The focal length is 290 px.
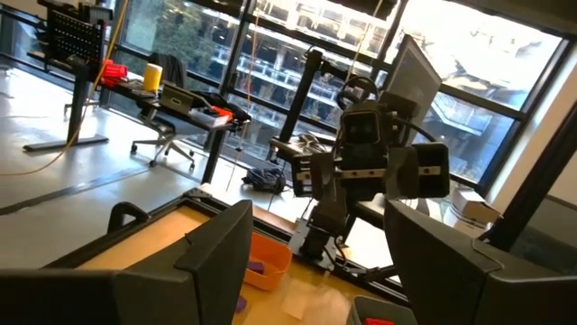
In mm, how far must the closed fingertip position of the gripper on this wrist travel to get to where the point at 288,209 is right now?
2954

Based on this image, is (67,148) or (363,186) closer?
(363,186)

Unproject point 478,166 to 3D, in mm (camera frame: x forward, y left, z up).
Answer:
(3292, -2128, -13)

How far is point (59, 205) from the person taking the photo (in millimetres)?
1967

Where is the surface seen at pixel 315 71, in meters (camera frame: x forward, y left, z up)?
(1.212, -0.099, 0.389)

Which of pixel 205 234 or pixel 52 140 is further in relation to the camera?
pixel 52 140

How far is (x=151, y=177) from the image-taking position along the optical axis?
2.792 meters

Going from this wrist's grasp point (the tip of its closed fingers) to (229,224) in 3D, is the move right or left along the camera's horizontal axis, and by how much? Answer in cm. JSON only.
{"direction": "left", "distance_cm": 2.8}

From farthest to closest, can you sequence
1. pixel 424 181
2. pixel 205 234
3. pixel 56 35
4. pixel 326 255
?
1. pixel 56 35
2. pixel 326 255
3. pixel 424 181
4. pixel 205 234

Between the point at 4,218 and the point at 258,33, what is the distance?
112.31 inches

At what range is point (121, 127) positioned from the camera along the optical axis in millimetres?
3666

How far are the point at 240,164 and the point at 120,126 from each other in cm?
162.9

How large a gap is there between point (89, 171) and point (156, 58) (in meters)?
1.324

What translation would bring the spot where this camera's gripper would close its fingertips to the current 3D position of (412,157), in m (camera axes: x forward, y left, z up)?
(0.236, -0.134, 0.028)

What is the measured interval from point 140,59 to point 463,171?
13.625 feet

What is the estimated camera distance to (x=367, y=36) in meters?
3.241

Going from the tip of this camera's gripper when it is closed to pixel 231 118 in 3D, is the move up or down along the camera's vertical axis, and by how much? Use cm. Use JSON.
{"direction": "up", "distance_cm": 39.4}

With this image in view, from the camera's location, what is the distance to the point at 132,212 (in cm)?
63.7

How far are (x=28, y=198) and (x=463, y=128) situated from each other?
3970mm

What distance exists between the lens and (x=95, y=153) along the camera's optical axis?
283.1 cm

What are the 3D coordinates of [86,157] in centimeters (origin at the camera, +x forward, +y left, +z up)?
(269.5, 191.5, 7.3)

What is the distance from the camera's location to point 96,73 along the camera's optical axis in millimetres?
2121

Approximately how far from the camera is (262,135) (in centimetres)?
362.2

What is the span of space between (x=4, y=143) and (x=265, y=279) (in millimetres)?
3008

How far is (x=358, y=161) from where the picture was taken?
0.388m

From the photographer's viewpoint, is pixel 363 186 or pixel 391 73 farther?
pixel 391 73

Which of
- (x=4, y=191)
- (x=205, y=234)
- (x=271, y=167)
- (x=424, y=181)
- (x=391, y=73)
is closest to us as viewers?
(x=205, y=234)
